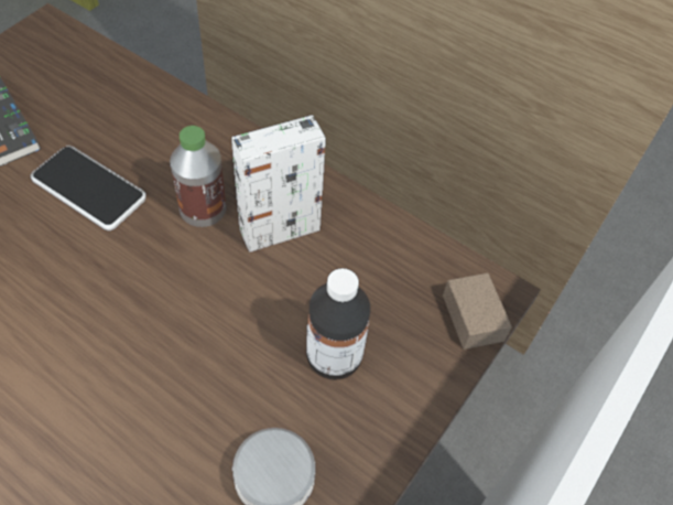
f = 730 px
the can seen at (274, 472) z-depth (cm): 74.8
point-to-point distance the can seen at (274, 472)–the phone seen at (88, 187) (cm): 47.5
the bottle seen at (198, 179) to the box seen at (476, 311) straight line (cm): 36.8
direct distance the point at (297, 282)–the point at (487, 393) (cm): 87.1
direct distance the point at (423, 410)–the point at (338, 363) (cm): 11.3
